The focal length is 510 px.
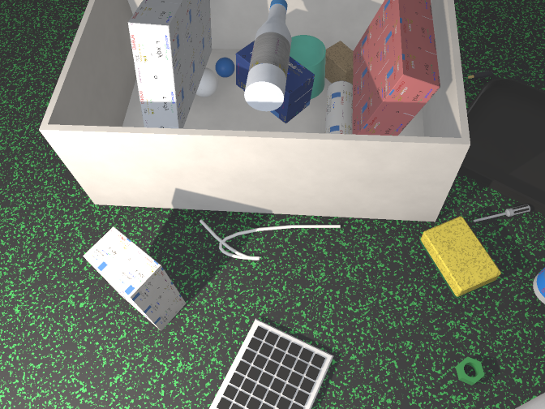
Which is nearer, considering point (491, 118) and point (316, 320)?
point (316, 320)

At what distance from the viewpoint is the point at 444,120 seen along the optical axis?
79.1 centimetres

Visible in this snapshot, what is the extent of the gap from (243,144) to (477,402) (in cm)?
49.0

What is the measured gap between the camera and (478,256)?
2.602ft

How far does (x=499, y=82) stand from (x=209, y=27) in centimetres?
57.0

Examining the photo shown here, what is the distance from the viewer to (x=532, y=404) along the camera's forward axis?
0.846 feet

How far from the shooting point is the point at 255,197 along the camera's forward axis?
850 mm

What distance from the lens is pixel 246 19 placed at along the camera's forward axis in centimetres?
101.9

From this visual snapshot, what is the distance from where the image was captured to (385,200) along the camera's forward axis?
820 mm

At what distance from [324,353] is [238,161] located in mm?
310

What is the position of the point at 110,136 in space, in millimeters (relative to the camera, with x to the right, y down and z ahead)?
(-233, -97, 734)

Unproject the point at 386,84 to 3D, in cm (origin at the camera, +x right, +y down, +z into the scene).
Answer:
(17.1, -18.0, 77.1)

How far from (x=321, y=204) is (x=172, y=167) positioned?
0.249 meters

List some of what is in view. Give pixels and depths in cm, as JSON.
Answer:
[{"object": "bottle", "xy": [269, 61], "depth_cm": 77.1}, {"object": "box", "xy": [394, 68], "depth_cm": 75.7}]

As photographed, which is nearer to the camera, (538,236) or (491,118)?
(538,236)

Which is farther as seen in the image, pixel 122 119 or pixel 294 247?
pixel 122 119

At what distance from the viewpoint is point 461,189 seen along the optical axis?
892 millimetres

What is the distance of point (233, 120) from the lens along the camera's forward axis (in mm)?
997
